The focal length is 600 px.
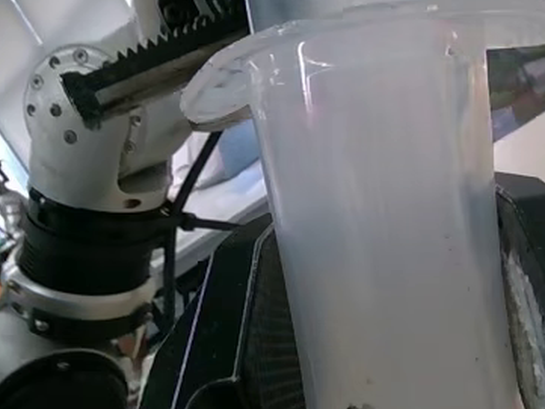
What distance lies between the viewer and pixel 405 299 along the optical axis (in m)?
0.076

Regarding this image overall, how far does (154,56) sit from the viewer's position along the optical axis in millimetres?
140

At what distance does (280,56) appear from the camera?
0.077 metres

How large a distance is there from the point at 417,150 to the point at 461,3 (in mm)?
19

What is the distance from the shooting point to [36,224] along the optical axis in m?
0.260

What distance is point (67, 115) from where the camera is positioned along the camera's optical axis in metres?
0.232

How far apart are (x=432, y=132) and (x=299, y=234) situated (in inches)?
0.87

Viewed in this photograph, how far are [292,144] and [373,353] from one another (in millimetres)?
30

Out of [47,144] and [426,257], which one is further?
[47,144]

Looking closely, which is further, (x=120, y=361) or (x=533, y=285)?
(x=120, y=361)

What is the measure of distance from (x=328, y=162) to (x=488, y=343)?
3.3 centimetres

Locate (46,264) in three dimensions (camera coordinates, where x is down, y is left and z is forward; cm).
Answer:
(2.5, 9.5, 26.3)

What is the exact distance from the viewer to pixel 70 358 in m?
0.269

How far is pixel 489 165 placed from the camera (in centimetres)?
7.8

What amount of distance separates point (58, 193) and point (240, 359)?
0.206m

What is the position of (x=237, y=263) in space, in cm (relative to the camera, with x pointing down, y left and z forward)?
(0.8, 0.4, 7.8)

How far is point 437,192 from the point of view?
0.242 feet

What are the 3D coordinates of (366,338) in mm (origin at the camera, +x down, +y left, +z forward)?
(18, -13, 79)

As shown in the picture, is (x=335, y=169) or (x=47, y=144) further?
(x=47, y=144)

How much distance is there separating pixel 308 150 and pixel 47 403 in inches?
9.21

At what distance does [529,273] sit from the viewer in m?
0.068
